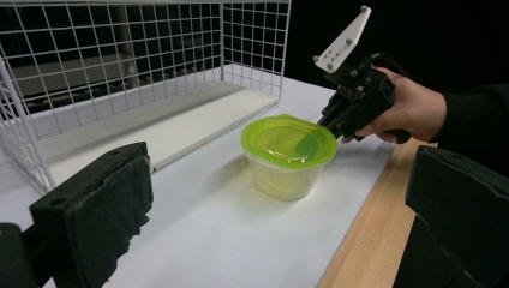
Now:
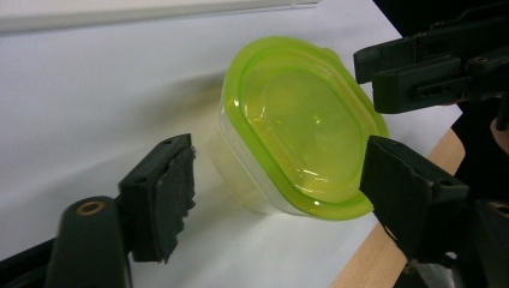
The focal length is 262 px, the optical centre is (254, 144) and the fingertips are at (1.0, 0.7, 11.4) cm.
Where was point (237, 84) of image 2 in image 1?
[246, 139]
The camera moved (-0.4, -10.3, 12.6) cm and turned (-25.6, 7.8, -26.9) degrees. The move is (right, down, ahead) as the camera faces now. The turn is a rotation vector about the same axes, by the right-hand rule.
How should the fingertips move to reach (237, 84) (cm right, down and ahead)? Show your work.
In image 1: (246, 139)
Lens distortion: small
With the camera's turn undone = (246, 139) rotated by (25.6, -7.8, 26.9) degrees = (241, 3)
Parallax in y = 3 - 84 = -81 px
Pixels from centre = 3 - 144 = -141 px
Depth = (focal length * move down - pixels from centre * move ahead) / parallax = (262 * (-10.3) - (-141) * 12.6) / (-81) = (-2698.6 - (-1776.6)) / (-81) = -922 / (-81) = 11.4 cm
Right of the camera = (x - centre x) * depth / focal length = (237 - 254) * 11.4 / 262 = -0.7 cm
Down from the camera = (y - centre y) * depth / focal length = (84 - 144) * 11.4 / 262 = -2.6 cm
Offset = (right, down, depth) - fingertips = (-0.7, -2.6, 11.4) - (1.0, 0.7, 11.4) = (-1.7, -3.3, 0.0) cm
Between the fingers? no
